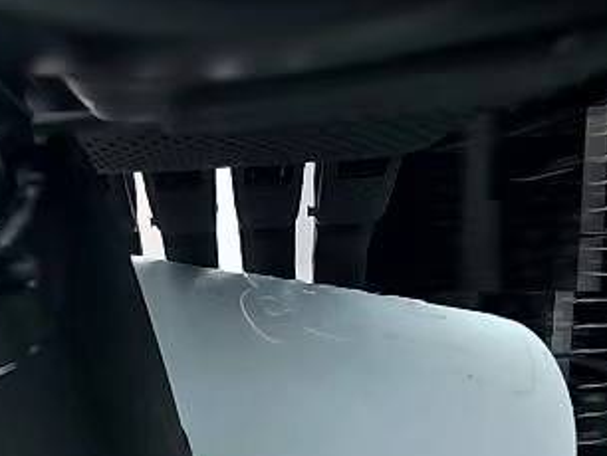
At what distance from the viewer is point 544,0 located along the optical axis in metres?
0.056

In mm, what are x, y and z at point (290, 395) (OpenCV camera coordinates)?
(-3, 33, 119)

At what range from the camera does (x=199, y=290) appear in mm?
130

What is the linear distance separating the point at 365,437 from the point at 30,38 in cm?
10.1

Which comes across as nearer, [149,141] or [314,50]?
[314,50]

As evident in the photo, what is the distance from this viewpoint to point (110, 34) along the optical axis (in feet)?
0.169

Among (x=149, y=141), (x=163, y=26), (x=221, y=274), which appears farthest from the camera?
(x=221, y=274)

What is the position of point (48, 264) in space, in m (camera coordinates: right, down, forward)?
(-0.026, 0.003, 0.058)

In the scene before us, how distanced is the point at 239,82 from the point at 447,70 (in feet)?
0.062

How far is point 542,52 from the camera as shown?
6.0 centimetres

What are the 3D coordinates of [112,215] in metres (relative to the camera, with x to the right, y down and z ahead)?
(-0.025, -0.002, 0.076)

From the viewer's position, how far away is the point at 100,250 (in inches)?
2.71

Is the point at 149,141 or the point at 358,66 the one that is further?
the point at 149,141

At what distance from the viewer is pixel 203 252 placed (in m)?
0.165

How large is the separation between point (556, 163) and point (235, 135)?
47.7cm

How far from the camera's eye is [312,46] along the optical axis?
2.19 inches

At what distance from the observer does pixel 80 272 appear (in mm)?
64

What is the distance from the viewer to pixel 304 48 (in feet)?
0.183

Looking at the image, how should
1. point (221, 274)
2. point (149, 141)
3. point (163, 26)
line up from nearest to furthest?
point (163, 26)
point (149, 141)
point (221, 274)

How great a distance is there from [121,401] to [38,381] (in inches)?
0.53

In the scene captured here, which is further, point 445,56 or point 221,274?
point 221,274

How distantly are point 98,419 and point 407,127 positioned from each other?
5.1 cm

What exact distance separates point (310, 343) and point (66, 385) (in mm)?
71
